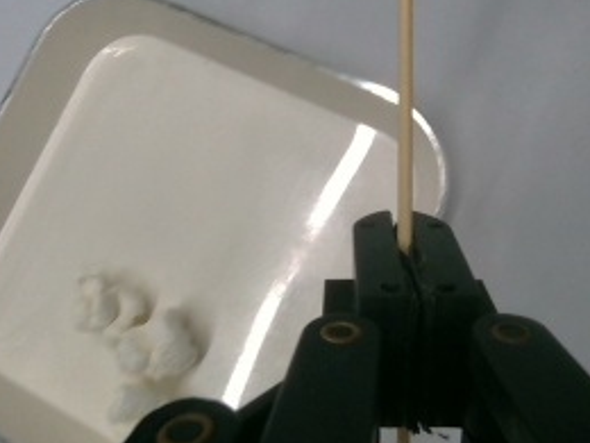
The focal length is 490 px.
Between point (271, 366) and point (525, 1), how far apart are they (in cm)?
15.1

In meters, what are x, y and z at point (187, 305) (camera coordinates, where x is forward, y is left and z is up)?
(0.174, 0.036, -0.029)

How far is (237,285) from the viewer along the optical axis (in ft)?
0.559

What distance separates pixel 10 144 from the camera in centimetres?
18.4

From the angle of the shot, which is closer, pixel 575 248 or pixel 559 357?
pixel 559 357

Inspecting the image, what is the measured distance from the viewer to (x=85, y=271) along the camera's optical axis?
0.184m

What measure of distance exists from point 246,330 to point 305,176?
0.056 meters

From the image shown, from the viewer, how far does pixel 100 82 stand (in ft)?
0.628

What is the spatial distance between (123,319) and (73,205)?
0.049m

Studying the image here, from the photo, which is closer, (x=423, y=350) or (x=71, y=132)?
(x=423, y=350)

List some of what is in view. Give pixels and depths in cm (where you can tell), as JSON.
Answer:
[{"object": "white square dish", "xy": [12, 201], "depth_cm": 19.1}, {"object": "thin wooden skewer", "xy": [407, 89]}]

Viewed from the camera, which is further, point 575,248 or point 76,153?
point 76,153

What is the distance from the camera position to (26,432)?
0.168 metres

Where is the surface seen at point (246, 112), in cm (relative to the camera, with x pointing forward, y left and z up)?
(17.7, 1.7, 3.8)

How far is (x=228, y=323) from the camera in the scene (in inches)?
6.68

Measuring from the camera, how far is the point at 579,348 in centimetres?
14.4

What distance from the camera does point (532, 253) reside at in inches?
5.94

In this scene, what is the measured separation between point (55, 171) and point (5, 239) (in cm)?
3.1
